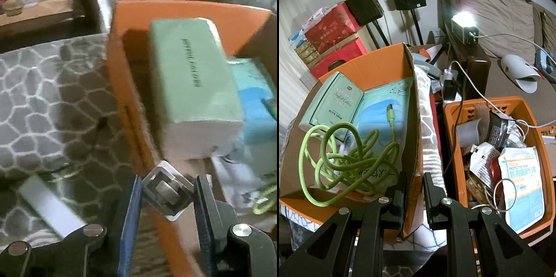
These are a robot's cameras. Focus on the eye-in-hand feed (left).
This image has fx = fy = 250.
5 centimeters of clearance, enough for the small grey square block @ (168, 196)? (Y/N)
Y

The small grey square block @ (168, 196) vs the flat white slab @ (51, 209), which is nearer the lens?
small grey square block

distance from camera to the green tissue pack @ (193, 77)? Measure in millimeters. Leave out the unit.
213

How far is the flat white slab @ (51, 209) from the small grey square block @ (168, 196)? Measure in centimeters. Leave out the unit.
12.7

